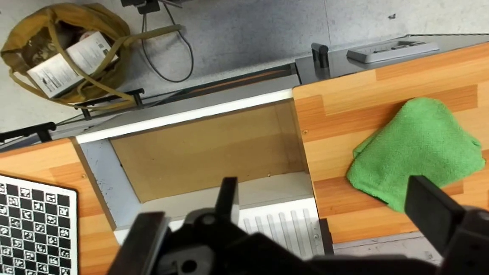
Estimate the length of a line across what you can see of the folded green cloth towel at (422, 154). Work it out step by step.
Actual span ≈ 13.6 cm
Endpoints: (375, 197), (457, 123)
Apparent span = √((457 − 375)² + (197 − 123)²) = 110 px
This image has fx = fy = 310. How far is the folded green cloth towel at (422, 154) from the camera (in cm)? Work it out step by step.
Distance = focal length × actual span / apparent span = 310 × 13.6 / 110 = 38.3 cm
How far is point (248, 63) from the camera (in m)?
0.95
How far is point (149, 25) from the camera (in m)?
0.93
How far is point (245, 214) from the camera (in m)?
0.47
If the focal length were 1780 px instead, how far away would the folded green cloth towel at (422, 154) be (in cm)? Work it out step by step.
Distance = focal length × actual span / apparent span = 1780 × 13.6 / 110 = 220.1 cm
